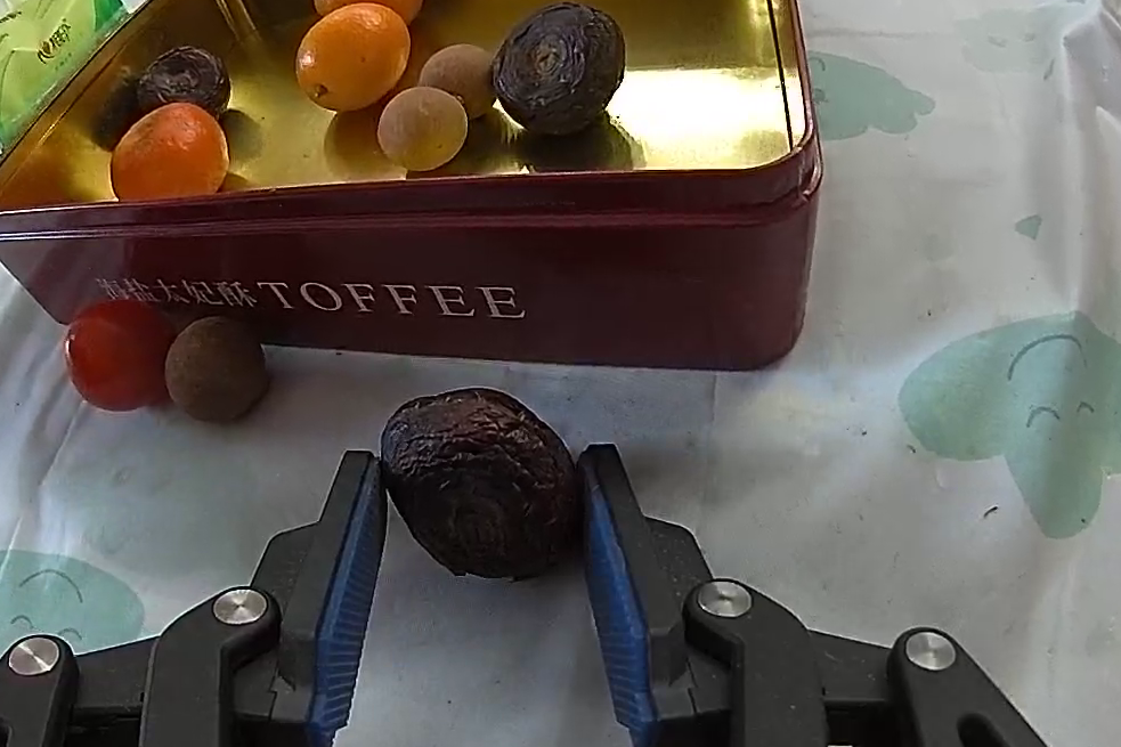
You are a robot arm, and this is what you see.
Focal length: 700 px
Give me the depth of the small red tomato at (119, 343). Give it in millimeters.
158 millimeters.
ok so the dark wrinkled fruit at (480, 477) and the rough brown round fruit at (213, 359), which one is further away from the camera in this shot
The rough brown round fruit lies farther out.
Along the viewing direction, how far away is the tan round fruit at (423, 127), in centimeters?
Looks like 19 centimeters.
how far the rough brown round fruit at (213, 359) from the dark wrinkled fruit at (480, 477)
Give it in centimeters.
Looks like 7 centimeters.
